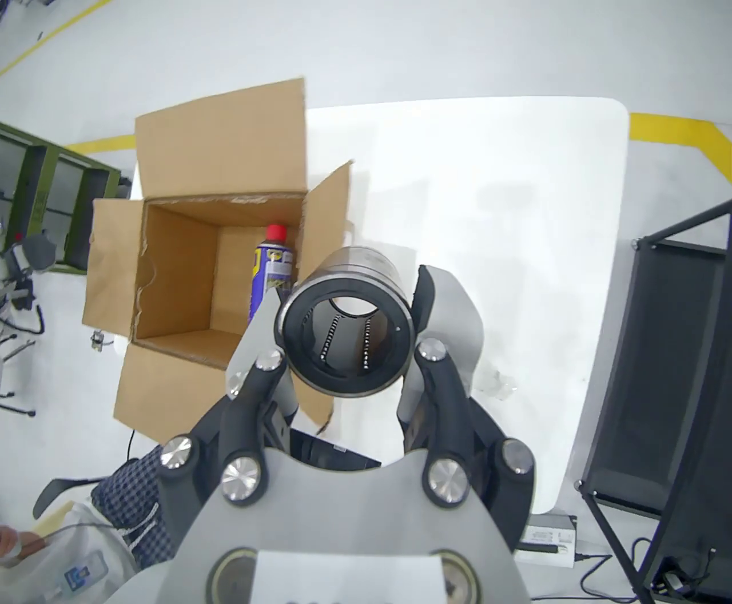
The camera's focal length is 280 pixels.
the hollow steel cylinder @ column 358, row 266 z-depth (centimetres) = 10.1
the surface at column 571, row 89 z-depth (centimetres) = 88.1
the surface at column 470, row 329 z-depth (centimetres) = 8.9
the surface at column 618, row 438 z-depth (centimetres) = 74.7
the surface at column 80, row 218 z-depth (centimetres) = 159.0
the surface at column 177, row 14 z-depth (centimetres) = 169.7
